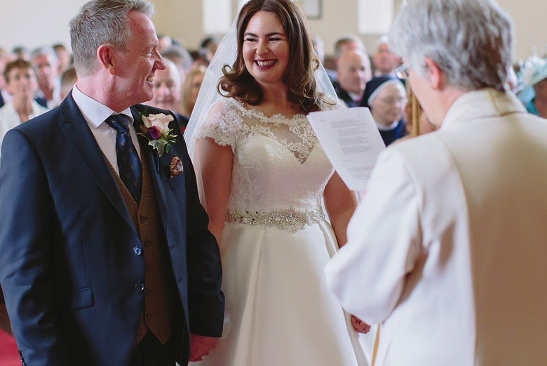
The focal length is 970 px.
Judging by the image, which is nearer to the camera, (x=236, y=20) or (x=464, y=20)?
(x=464, y=20)

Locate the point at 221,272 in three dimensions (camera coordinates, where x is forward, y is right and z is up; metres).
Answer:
(2.67, -0.14, -0.24)

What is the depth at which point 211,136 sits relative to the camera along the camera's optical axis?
2.86 meters

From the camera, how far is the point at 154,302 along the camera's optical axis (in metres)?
2.53

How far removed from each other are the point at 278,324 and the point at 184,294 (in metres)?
0.46

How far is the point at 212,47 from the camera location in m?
11.5

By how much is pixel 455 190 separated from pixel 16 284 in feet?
3.59

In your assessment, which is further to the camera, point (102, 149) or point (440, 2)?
point (102, 149)

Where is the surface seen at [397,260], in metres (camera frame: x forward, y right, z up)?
(1.85, 0.24, -0.15)

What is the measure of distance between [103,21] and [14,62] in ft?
14.4

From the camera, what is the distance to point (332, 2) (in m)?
13.3

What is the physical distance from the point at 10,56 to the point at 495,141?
33.5 feet

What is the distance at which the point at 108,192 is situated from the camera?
2399 millimetres

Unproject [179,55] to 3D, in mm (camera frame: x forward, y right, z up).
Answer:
(7511, -725, 983)

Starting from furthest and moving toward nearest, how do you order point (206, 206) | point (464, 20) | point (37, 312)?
point (206, 206) > point (37, 312) > point (464, 20)

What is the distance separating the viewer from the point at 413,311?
1926mm

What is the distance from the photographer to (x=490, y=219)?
1836 mm

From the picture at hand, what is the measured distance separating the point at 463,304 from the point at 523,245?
0.54ft

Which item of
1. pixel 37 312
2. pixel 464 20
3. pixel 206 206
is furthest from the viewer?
pixel 206 206

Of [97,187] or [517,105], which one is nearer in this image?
[517,105]

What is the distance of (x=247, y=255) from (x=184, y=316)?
401mm

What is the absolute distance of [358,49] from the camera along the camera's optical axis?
724 cm

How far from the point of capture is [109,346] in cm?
240
